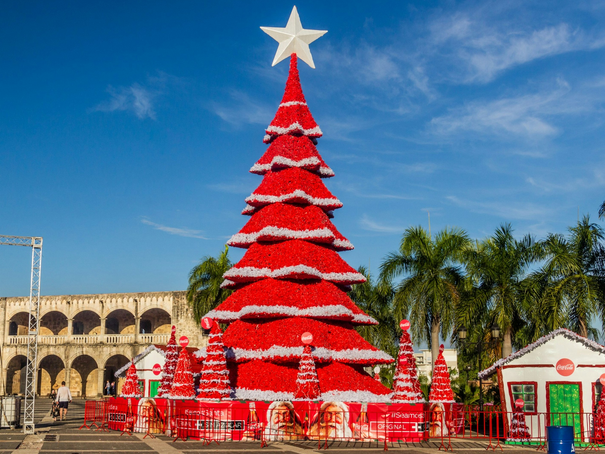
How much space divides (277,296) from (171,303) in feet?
68.0

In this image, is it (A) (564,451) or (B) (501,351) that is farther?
(B) (501,351)

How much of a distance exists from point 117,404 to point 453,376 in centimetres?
2681

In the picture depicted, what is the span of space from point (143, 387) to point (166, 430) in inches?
352

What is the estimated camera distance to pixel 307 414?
1643cm

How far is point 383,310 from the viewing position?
2608cm

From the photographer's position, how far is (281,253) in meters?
20.1

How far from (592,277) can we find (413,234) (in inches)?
233

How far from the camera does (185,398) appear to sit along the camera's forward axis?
55.3ft

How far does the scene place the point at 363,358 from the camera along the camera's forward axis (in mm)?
18768

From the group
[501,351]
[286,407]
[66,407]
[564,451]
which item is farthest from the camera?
[501,351]

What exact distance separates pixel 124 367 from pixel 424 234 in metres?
13.5

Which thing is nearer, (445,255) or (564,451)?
(564,451)

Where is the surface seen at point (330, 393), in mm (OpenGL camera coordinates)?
(754, -4535, -17461)

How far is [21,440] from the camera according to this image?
14967 mm

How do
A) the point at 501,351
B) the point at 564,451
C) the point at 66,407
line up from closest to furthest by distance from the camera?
the point at 564,451
the point at 66,407
the point at 501,351

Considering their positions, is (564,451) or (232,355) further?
(232,355)

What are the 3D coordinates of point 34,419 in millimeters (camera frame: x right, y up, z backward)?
(-9830, -7060, -22955)

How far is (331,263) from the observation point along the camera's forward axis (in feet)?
67.1

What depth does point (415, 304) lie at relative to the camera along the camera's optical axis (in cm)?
2270

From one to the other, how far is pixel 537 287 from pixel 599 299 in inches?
81.5

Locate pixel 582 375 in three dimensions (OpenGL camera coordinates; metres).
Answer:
(6.99, -3.72, -16.44)

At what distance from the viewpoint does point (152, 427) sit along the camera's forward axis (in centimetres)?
1758
